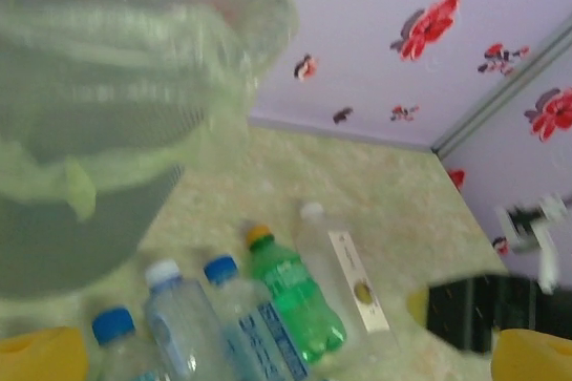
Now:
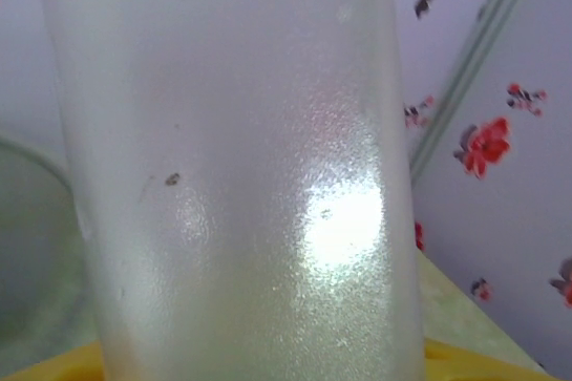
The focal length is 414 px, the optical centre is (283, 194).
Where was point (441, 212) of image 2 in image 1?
[490, 165]
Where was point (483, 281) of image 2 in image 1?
[504, 239]
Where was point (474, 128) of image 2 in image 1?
[557, 92]
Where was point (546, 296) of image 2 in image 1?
[563, 263]
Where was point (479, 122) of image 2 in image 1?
[564, 86]
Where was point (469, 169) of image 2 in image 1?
[535, 130]
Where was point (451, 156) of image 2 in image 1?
[522, 114]
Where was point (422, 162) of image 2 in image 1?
[490, 112]
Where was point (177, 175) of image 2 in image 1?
out of view
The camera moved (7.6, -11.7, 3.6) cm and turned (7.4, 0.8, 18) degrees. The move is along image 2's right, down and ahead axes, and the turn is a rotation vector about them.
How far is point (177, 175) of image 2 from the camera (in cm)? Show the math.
Same point in image 1: out of view, so can't triangulate
Estimated depth ≈ 5.8 cm
